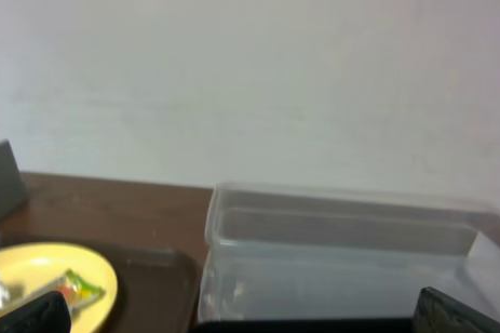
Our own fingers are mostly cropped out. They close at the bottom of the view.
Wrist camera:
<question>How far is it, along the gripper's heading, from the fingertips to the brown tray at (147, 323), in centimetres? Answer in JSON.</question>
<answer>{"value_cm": 18.2}</answer>
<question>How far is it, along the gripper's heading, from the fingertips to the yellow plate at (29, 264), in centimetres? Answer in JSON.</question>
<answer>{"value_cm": 25.0}</answer>
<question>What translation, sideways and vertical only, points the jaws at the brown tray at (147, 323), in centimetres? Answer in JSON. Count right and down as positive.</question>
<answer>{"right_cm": -8.5, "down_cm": 18.4}</answer>
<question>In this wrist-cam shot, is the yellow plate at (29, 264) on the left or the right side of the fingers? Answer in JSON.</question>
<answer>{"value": "left"}</answer>
